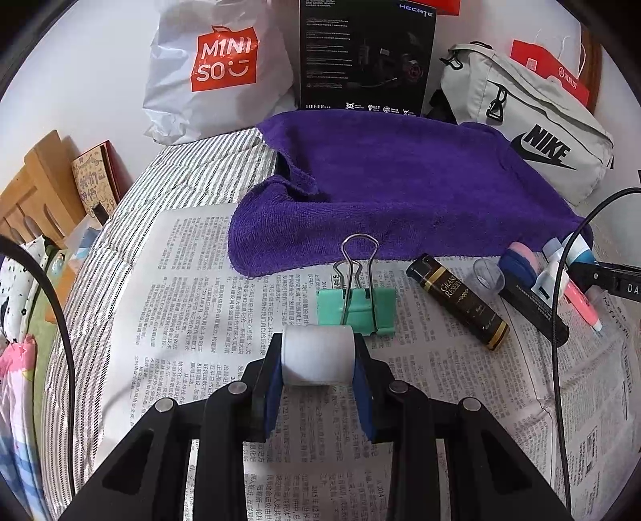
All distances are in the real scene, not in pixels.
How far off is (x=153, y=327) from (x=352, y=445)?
132mm

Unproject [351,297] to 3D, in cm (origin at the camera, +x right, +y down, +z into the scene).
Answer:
(1.8, 1.0, 12.4)

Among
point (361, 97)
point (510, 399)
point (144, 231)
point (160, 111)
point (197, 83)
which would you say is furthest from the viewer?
point (361, 97)

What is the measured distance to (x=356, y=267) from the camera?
0.157 meters

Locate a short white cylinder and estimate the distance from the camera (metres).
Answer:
(317,355), 0.096 metres

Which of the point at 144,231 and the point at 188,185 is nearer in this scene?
the point at 144,231

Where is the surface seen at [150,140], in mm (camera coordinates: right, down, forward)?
(-389, -323, 410)

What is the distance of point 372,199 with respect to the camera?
191 mm

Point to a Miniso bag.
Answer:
(220, 68)

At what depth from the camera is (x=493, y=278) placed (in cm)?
15.0

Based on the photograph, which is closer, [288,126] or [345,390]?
[345,390]

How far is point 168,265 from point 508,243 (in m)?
0.263

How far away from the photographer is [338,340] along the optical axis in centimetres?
9.9

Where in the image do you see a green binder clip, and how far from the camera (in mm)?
(357, 311), 122 mm

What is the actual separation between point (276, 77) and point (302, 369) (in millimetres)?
361

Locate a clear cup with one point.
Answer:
(488, 277)

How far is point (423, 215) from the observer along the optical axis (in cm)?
13.7

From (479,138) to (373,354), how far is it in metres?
0.353

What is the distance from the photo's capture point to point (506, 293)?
5.31 inches

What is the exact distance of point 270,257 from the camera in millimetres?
147

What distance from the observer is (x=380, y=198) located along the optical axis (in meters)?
0.192

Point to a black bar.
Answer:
(533, 309)

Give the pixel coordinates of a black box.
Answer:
[367,56]
